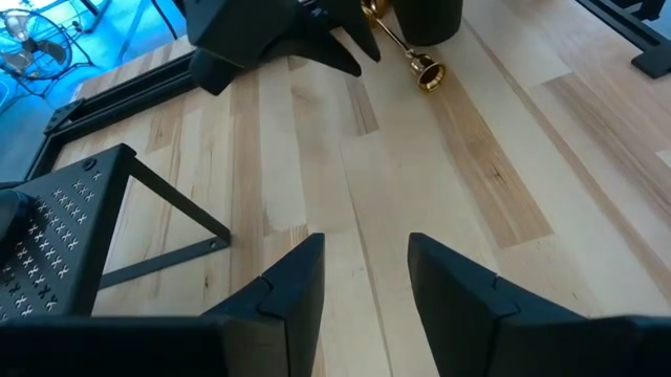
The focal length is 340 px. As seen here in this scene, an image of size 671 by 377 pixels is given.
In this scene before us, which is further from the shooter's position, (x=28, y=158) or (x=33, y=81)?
(x=33, y=81)

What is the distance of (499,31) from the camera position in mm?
381

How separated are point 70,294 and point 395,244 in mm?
211

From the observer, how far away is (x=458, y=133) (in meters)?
0.319

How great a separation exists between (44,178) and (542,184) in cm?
36.7

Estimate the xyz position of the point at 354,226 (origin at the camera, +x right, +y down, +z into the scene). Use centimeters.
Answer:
(1.5, 3.1, 30.0)

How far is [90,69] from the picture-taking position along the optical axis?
292.8 cm

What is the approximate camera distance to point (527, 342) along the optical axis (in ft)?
0.165

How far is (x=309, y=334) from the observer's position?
0.081 metres

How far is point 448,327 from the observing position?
0.252 feet

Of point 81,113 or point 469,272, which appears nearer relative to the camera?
point 469,272

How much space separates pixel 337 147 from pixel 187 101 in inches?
11.82

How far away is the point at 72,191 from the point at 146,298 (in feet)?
0.523

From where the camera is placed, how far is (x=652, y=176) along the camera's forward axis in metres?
0.240

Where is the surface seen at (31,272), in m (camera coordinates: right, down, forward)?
(-0.167, 0.045, 0.184)

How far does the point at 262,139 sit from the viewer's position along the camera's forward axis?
41.1cm

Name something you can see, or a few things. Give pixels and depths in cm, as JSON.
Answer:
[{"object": "short gold holder", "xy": [411, 52], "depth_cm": 40.7}]

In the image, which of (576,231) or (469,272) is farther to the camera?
(576,231)
